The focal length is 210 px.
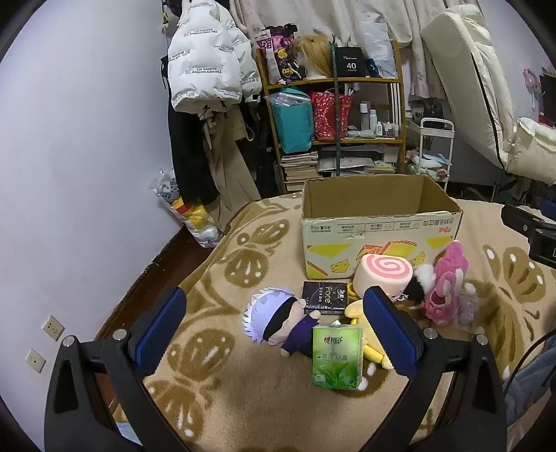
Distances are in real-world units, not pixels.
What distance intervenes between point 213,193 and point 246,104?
532 mm

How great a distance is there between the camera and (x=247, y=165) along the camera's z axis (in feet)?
3.65

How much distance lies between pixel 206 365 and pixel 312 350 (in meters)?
0.15

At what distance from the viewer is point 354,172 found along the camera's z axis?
1.07m

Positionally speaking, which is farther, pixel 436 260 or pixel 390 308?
pixel 436 260

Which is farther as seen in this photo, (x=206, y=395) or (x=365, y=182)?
(x=365, y=182)

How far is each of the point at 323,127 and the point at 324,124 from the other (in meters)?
0.01

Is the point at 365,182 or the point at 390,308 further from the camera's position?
the point at 365,182

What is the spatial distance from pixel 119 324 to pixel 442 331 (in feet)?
3.86

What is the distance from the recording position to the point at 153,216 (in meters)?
1.01

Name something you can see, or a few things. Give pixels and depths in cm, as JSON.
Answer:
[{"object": "pink-swirl roll cushion", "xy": [382, 274], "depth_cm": 24.3}, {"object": "black tissue pack", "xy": [325, 297], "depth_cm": 27.5}, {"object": "green tissue pack", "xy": [337, 356], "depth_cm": 18.3}]

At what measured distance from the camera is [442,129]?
0.67 m

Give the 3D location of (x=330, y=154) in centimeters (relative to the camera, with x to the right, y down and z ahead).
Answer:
(29.3, -38.2, 106.3)

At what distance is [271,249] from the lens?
425 mm

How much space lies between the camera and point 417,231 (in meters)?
0.25

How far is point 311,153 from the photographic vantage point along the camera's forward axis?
1037 mm

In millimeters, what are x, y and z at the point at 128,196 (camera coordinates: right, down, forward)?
(-705, -146, 848)

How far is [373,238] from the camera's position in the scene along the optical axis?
0.867 feet
